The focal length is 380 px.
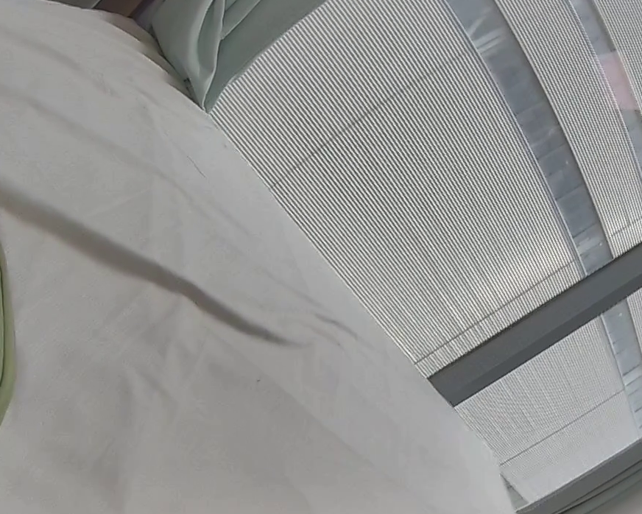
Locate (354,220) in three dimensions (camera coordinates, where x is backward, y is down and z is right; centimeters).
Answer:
(-124.4, -11.6, 10.2)

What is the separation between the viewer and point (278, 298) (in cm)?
69.2

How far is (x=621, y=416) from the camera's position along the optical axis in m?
1.342

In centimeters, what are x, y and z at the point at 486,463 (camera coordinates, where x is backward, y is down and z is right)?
(-117.4, 74.9, 59.3)

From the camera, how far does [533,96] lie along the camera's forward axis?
3.618ft

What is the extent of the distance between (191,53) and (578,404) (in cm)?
187.5

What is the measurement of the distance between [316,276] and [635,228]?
4.156 ft

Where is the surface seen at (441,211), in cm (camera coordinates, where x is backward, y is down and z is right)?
(-123.4, -15.9, 38.2)

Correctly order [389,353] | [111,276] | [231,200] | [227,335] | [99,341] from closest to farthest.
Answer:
[99,341] → [111,276] → [227,335] → [231,200] → [389,353]

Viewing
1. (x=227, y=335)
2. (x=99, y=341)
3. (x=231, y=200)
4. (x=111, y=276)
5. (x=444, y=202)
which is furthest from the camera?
(x=444, y=202)

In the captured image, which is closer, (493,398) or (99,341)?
(99,341)

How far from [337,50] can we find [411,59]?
0.209 m

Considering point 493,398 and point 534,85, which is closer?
point 534,85

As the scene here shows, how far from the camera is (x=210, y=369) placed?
41.9cm

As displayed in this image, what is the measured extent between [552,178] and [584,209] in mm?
189

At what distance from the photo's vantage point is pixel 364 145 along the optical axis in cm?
117.3

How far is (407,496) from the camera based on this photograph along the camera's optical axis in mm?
549

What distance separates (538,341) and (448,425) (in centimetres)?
50.0

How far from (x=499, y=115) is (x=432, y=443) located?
3.299 ft

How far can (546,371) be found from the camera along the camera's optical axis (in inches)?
51.29

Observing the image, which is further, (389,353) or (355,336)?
(389,353)

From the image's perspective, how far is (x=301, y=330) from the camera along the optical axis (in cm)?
68.3

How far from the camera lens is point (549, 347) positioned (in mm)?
1244
